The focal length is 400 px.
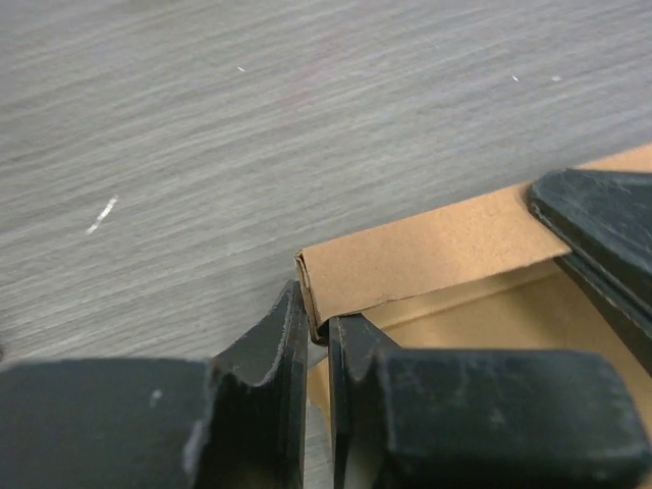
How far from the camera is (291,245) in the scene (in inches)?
7.93

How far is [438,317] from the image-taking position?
0.185 meters

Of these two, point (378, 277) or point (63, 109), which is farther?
point (63, 109)

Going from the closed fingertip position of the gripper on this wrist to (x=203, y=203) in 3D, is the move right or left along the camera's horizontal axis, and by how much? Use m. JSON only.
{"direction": "left", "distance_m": 0.062}

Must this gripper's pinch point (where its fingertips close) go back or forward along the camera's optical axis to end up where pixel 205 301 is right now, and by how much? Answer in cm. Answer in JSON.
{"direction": "forward", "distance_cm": 4.8}

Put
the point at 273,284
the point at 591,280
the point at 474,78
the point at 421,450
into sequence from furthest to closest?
the point at 474,78, the point at 273,284, the point at 591,280, the point at 421,450

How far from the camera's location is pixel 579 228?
103 millimetres

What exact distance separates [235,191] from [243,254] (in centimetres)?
3.5

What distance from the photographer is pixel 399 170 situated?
0.681 ft

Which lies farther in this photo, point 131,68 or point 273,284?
point 131,68

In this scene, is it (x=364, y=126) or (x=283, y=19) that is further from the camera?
(x=283, y=19)

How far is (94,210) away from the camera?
0.214 metres

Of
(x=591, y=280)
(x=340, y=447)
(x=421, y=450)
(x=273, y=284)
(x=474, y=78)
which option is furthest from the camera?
(x=474, y=78)

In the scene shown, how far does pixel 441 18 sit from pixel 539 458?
0.254m

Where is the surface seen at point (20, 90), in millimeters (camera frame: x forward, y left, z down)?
(238, 184, -94)

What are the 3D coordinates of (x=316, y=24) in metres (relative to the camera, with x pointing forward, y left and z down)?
(0.235, 0.006, -0.131)

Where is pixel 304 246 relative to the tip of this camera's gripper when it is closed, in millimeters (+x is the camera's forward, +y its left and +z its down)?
(52, 8, -19)

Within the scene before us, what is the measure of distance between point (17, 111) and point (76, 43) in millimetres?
55

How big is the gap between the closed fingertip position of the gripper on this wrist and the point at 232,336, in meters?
0.065

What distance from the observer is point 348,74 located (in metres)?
0.224

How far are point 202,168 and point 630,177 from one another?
186mm

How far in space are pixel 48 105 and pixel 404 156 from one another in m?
0.210

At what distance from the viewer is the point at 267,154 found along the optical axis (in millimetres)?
215

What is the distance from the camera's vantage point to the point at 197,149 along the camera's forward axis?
219 millimetres

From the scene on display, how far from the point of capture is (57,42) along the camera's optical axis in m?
0.245

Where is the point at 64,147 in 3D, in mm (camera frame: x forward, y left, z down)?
(225, 149, -57)

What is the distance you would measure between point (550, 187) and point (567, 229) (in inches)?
0.50
